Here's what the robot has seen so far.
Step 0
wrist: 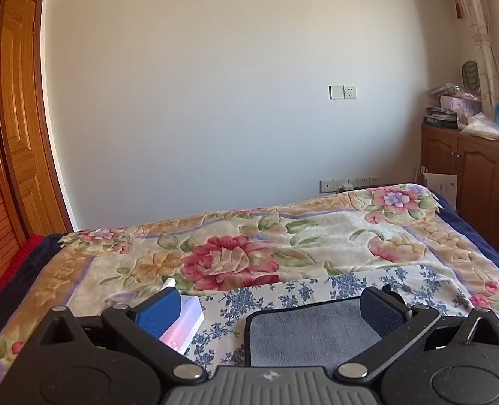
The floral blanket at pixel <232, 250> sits 70.7 cm from the camera.
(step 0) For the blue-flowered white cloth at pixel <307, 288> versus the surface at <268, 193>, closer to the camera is the blue-flowered white cloth at pixel <307, 288>.
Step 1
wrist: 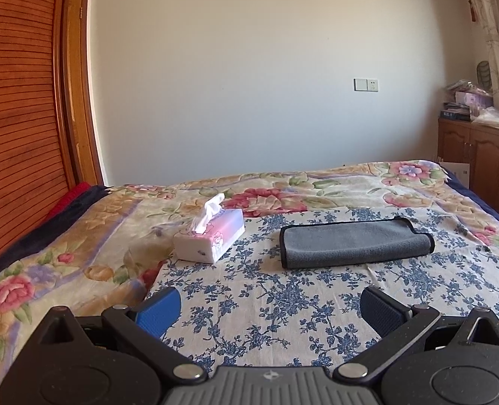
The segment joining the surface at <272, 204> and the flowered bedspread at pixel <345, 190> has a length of 24.1 cm.
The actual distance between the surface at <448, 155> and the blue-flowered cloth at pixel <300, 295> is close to 163.9 cm.
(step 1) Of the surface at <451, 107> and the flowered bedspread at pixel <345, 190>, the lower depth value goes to the flowered bedspread at pixel <345, 190>.
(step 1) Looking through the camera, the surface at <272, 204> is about 78.6 cm away.
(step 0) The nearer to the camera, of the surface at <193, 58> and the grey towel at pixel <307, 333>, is the grey towel at pixel <307, 333>.
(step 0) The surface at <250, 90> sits 138.1 cm from the camera.
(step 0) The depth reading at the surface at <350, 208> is 82.7 cm.
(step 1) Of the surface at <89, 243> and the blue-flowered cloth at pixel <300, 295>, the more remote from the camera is the surface at <89, 243>.
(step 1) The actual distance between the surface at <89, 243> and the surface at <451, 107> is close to 193.6 cm.
